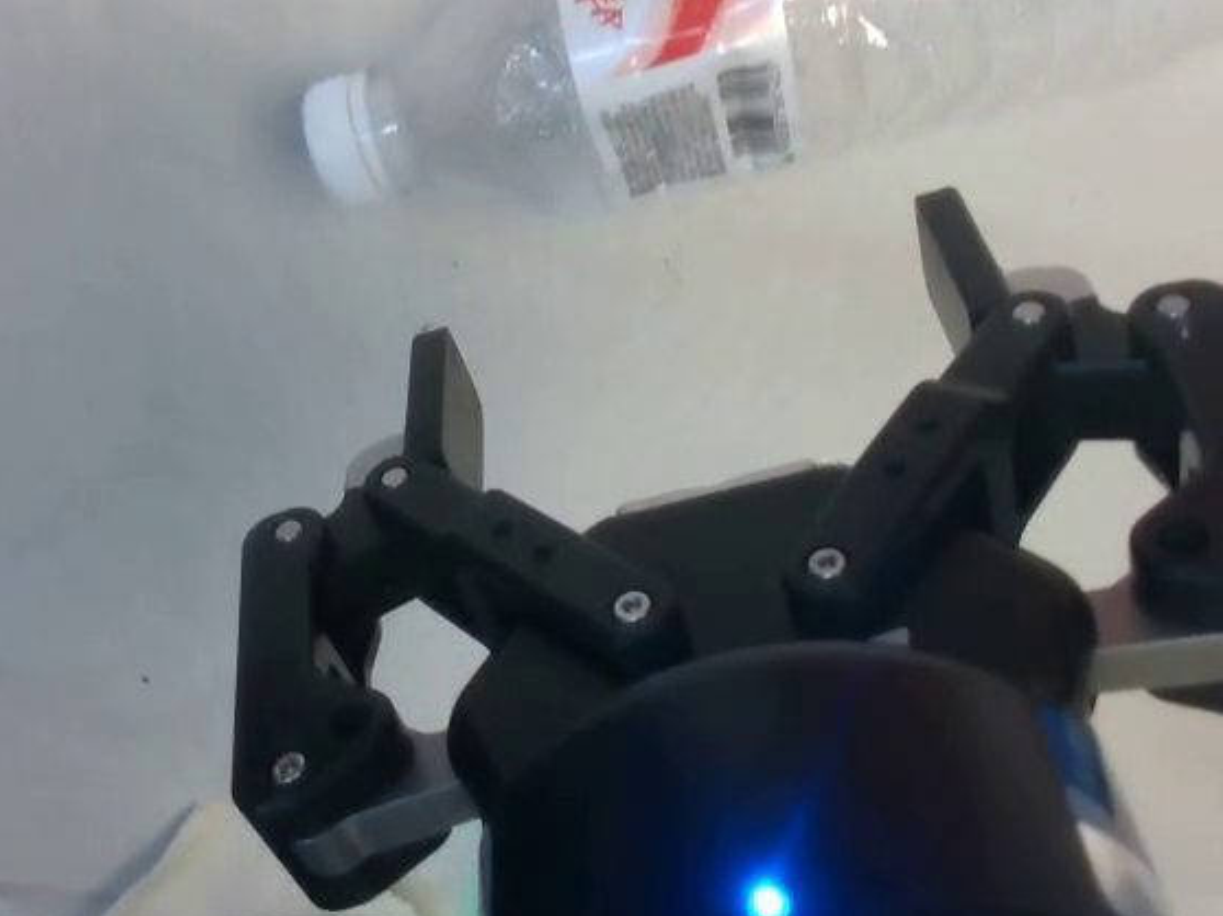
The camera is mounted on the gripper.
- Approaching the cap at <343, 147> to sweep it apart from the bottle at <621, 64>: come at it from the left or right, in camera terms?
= right
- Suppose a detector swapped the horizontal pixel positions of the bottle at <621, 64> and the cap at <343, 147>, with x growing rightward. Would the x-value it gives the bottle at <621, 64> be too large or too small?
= too small
